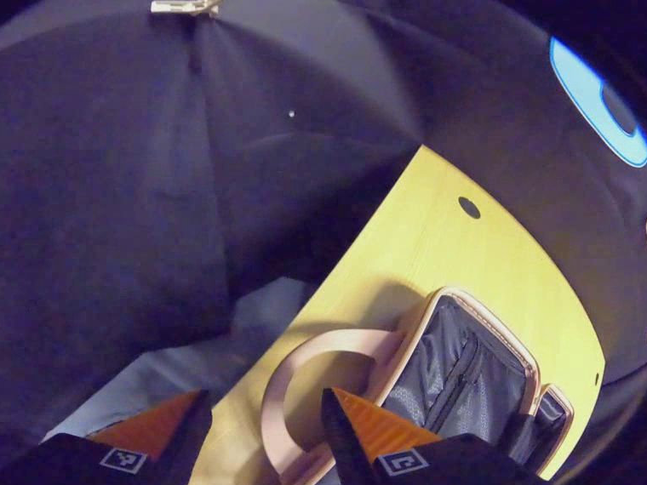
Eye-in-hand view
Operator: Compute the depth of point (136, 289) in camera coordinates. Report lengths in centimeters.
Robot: It's 36.3 centimeters away.
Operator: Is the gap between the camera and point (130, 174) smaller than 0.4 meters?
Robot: yes
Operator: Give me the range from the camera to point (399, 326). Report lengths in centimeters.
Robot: Its depth is about 25.1 centimeters.
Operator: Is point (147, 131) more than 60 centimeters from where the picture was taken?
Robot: no
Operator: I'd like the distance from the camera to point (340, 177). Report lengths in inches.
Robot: I'd estimate 21.6 inches.
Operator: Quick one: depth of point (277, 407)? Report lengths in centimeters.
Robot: I'd say 14.5 centimeters.
